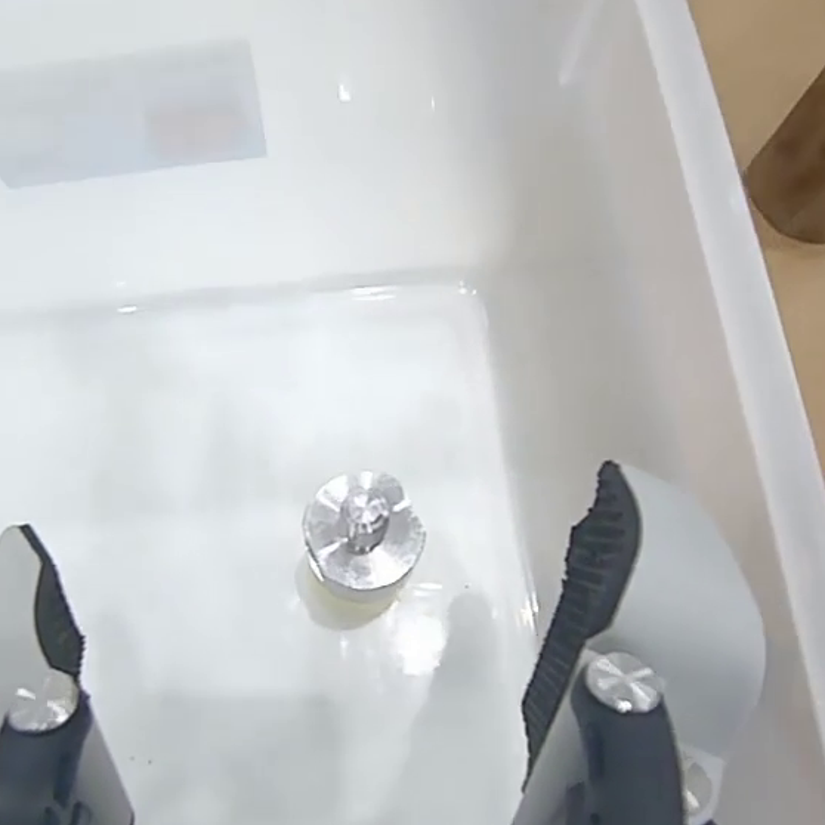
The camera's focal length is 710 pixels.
Where along the depth axis is the small metal disc at pixel [362, 532], counting from the camera? No need to be exact. Tell me briefly.
Roughly 5 in from the viewpoint.

How much is the width of the small metal disc at pixel [362, 532]? No need to be exact. Tell me briefly.
About 1 in, judging by the image.

